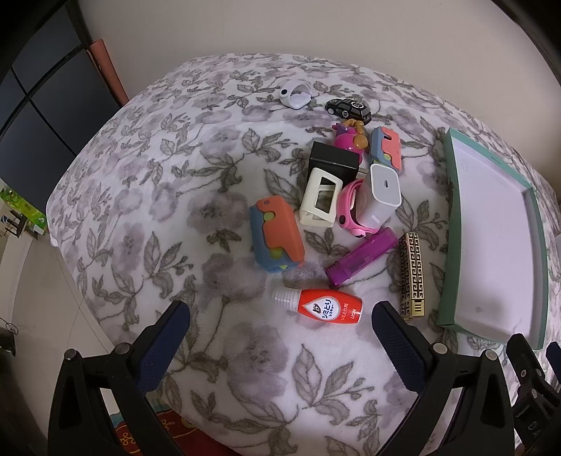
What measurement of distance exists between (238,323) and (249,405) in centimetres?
7.9

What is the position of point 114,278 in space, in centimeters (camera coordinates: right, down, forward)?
(-20.8, 4.7, 20.9)

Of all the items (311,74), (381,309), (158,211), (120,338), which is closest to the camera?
(381,309)

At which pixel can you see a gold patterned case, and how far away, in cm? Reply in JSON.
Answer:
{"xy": [413, 275], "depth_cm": 16.3}

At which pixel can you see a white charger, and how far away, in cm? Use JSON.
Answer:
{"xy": [380, 194], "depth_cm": 15.3}

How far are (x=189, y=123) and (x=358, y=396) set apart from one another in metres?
0.44

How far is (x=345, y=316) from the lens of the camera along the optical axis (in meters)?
0.16

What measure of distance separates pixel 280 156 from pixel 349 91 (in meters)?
0.22

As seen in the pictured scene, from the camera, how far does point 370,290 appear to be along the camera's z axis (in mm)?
182

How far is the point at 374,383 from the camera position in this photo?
14.7cm

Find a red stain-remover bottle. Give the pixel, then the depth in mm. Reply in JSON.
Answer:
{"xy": [317, 306], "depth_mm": 163}

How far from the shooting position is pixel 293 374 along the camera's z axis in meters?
0.16

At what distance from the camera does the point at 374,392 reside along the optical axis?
0.14m

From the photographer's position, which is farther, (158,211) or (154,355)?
(158,211)

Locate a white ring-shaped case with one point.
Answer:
(295, 93)

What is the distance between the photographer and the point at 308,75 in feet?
1.13

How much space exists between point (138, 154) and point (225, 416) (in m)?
0.40

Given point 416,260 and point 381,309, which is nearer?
point 381,309

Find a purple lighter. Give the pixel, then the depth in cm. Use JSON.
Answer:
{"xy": [361, 257], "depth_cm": 18.5}

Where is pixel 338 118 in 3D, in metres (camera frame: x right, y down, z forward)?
(0.088, -0.185, 0.277)

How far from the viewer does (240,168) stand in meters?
0.25

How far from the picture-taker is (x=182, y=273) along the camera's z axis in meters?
0.20

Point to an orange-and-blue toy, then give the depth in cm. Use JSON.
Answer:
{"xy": [277, 236], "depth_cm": 18.9}
